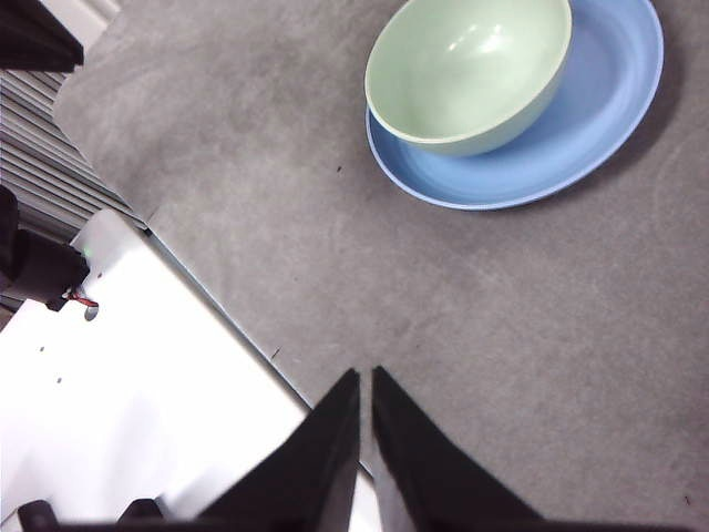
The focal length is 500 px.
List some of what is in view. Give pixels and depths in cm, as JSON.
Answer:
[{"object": "plate", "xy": [587, 123], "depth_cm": 33.4}]

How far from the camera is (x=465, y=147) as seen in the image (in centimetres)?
32.0

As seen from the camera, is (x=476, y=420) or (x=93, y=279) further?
(x=93, y=279)

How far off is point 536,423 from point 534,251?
0.107m

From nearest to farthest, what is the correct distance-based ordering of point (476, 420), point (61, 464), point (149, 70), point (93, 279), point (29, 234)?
point (476, 420) → point (61, 464) → point (29, 234) → point (93, 279) → point (149, 70)

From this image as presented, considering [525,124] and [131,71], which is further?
[131,71]

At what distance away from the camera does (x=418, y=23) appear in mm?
377

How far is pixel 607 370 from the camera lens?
280 millimetres

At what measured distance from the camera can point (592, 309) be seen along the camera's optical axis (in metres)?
0.294

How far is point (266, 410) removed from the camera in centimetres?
36.8

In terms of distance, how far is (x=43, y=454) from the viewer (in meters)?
0.456

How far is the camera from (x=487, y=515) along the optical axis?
0.217 feet

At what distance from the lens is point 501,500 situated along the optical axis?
7.0 cm

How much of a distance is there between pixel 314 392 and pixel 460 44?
0.934 feet

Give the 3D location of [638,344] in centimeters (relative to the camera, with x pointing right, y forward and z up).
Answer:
(15.2, 27.8, -4.4)

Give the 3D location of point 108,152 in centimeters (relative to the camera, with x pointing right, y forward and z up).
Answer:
(-29.8, 58.6, 13.1)

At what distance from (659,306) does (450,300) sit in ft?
0.395

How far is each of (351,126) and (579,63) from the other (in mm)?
181
